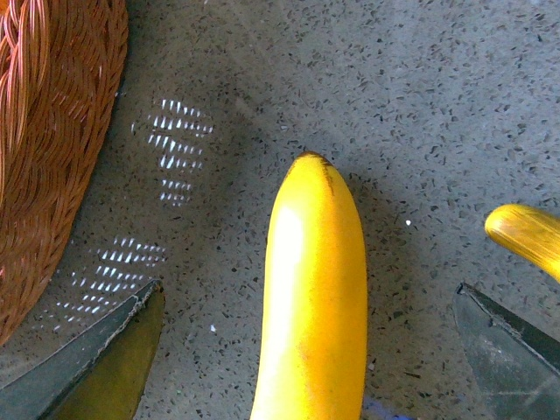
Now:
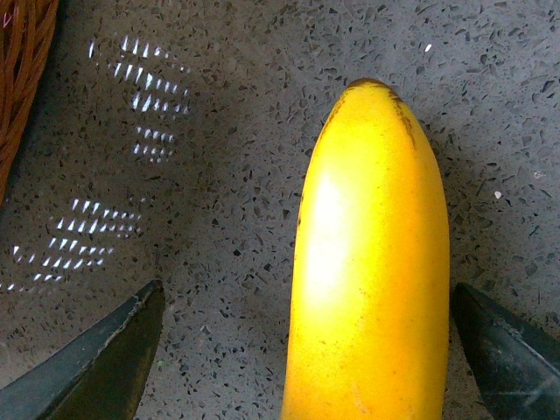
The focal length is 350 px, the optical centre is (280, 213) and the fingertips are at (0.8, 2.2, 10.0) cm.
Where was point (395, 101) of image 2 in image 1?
[324, 166]
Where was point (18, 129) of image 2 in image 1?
[83, 187]
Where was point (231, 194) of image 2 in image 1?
[229, 228]
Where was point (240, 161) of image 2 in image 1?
[235, 204]
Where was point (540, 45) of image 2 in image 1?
[426, 123]
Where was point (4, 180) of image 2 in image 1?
[71, 222]
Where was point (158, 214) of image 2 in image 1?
[179, 244]
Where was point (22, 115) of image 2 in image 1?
[86, 177]
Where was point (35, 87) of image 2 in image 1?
[96, 157]
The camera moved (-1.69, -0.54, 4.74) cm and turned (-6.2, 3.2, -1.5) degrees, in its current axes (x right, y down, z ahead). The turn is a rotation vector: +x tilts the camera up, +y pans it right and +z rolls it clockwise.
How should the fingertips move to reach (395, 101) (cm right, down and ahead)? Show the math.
Match in image 1: (324, 166)
Lens distortion: small
Corrected for the turn = (324, 166) rotated by (6.2, -3.2, 1.5) degrees = (307, 128)
Disparity in x = 307 − 395 = -88 px
Pixels from centre = 307 − 280 = 27 px
Depth = (focal length × move right − pixels from centre × move ahead) ÷ disparity = (350 × (-1.69) − 27 × 4.74) ÷ (-88) = (-591.5 − 127.98) ÷ (-88) = -719.48 ÷ (-88) = 8.2 cm
Right of the camera = (x − centre x) × depth ÷ focal length = (395 − 280) × 8.2 ÷ 350 = 2.7 cm
Down from the camera = (y − centre y) × depth ÷ focal length = (101 − 213) × 8.2 ÷ 350 = -2.6 cm
Offset = (right, down, depth) − fingertips = (2.7, -2.6, 8.2) − (0.8, 2.2, 10.0) = (1.9, -4.8, -1.8) cm
Between the fingers? no
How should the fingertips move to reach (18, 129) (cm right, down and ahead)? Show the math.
Match in image 1: (83, 187)
Lens distortion: small
Corrected for the turn = (83, 187) rotated by (6.2, -3.2, 1.5) degrees = (54, 141)
Disparity in x = 54 − 18 = 36 px
Pixels from centre = 54 − 280 = -226 px
Depth = (focal length × move right − pixels from centre × move ahead) ÷ disparity = (350 × (-1.69) − (-226) × 4.74) ÷ 36 = (-591.5 − (-1071.24)) ÷ 36 = 479.74 ÷ 36 = 13.3 cm
Right of the camera = (x − centre x) × depth ÷ focal length = (18 − 280) × 13.3 ÷ 350 = -10.0 cm
Down from the camera = (y − centre y) × depth ÷ focal length = (129 − 213) × 13.3 ÷ 350 = -3.2 cm
Offset = (right, down, depth) − fingertips = (-10.0, -3.2, 13.3) − (0.8, 2.2, 10.0) = (-10.8, -5.4, 3.3) cm
Between the fingers? no
